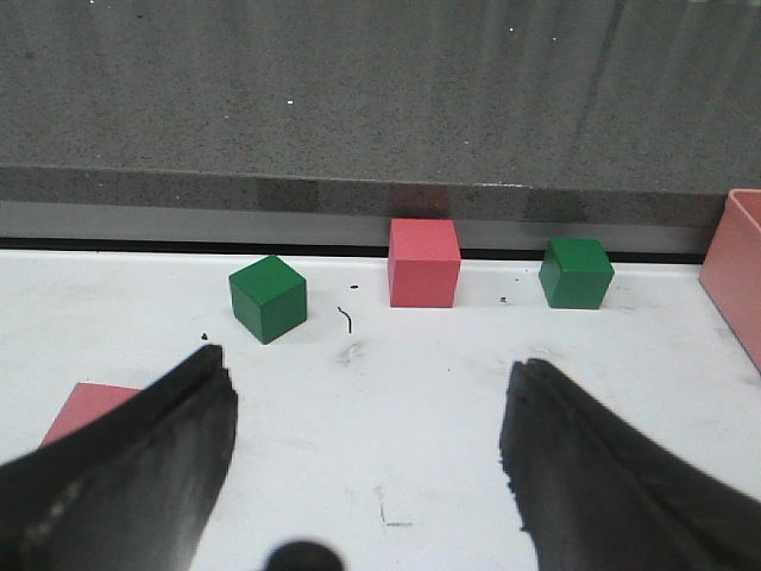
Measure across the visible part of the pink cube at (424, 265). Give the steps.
Actual size ≈ 8.1 cm
Endpoints: (424, 219), (424, 306)
Apparent size = 306 - 219 = 87 px
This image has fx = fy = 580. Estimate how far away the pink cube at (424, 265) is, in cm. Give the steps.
Depth = focal length · actual size / apparent size = 580 · 8.1 / 87 = 54.0 cm
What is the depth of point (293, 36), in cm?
79.5
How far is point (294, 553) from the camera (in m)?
0.373
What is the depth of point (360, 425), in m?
0.448
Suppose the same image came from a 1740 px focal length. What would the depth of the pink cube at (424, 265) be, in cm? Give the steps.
Depth = focal length · actual size / apparent size = 1740 · 8.1 / 87 = 162.0 cm
